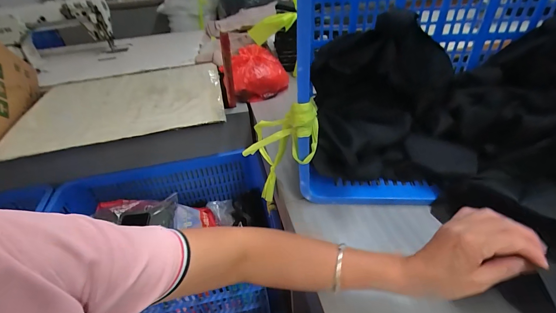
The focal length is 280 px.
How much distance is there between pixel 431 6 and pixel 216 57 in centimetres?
77.7

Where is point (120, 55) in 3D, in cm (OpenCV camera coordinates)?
(-71.1, -45.9, 127.5)

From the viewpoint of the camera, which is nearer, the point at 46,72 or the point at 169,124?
the point at 169,124

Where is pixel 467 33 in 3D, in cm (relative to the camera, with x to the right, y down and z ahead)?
(41.5, -27.0, 61.7)

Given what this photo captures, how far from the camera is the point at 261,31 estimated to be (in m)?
0.946

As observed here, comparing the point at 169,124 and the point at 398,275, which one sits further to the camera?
the point at 169,124

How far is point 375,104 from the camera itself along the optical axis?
56.0 centimetres

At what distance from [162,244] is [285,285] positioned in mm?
163

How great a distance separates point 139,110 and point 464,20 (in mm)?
859

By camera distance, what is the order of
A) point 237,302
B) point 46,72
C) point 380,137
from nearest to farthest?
point 380,137 < point 237,302 < point 46,72

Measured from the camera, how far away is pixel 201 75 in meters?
1.048

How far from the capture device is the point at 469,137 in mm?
531

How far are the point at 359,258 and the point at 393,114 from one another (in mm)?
319

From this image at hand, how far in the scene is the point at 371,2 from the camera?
1.923ft

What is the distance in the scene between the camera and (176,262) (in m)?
0.278

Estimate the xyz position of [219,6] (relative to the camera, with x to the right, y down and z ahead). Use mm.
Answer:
(-348, -894, 1673)

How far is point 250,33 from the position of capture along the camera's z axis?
99.7 cm

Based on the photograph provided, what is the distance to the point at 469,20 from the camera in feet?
1.988

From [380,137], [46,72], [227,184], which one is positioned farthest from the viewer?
[46,72]

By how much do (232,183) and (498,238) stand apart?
76.2 centimetres

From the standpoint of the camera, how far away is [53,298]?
184 millimetres

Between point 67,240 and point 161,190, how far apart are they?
2.345 feet

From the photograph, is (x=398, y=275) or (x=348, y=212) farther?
(x=348, y=212)
